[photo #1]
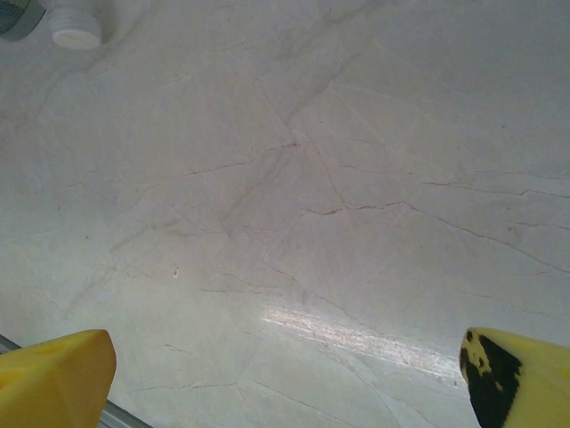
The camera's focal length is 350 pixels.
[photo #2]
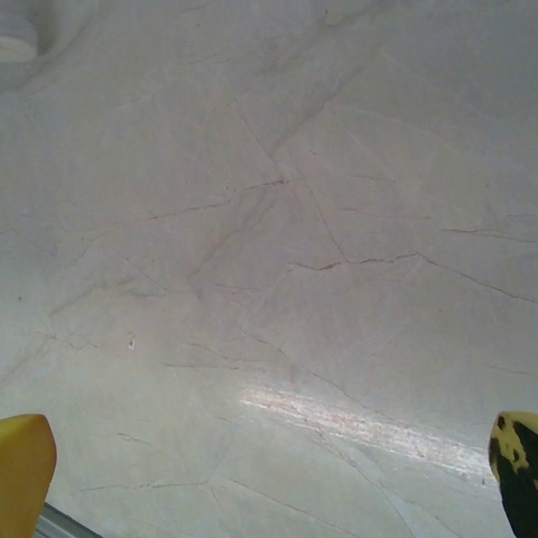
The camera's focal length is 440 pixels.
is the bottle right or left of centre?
left

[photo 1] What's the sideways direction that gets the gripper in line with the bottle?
left

